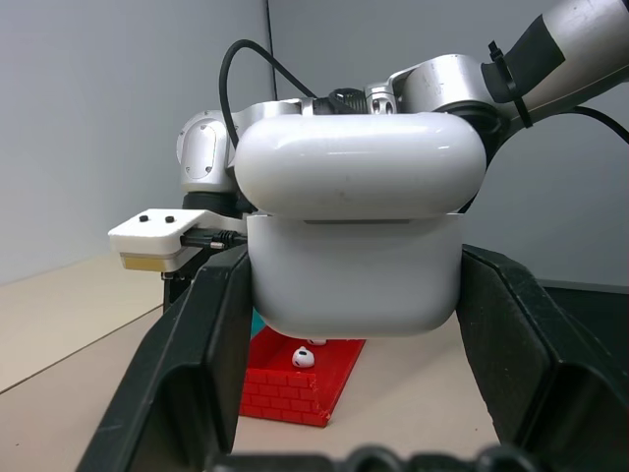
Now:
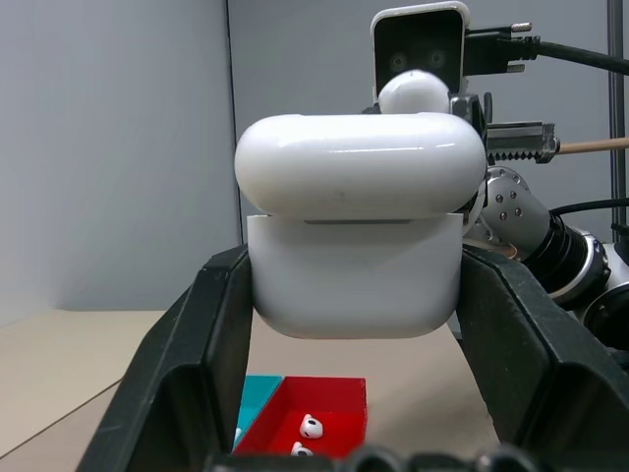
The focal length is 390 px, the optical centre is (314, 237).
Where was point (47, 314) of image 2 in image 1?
[109, 244]
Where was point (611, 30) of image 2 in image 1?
out of view
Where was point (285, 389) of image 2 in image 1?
hidden
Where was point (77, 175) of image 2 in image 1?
[126, 118]
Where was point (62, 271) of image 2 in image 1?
[119, 207]
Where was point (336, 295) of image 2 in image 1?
moved
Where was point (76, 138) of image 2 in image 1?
[122, 82]
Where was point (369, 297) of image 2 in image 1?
moved
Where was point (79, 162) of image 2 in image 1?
[127, 106]
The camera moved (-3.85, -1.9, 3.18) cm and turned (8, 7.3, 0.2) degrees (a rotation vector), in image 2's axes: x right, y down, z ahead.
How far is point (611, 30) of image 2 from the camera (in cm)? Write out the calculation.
Match in image 1: out of view, so can't triangulate
Estimated depth ≈ 104.5 cm
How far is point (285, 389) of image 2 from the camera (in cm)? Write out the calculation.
Match in image 1: hidden, so can't triangulate
Estimated depth ≈ 33.2 cm
